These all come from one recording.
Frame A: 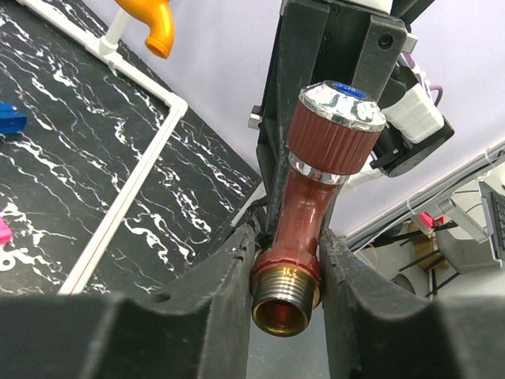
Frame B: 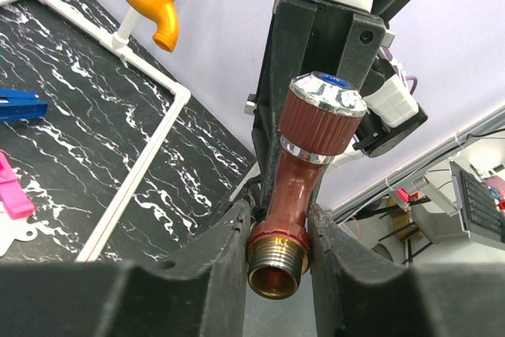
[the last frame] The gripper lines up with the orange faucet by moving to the left.
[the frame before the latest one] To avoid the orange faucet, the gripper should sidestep right.
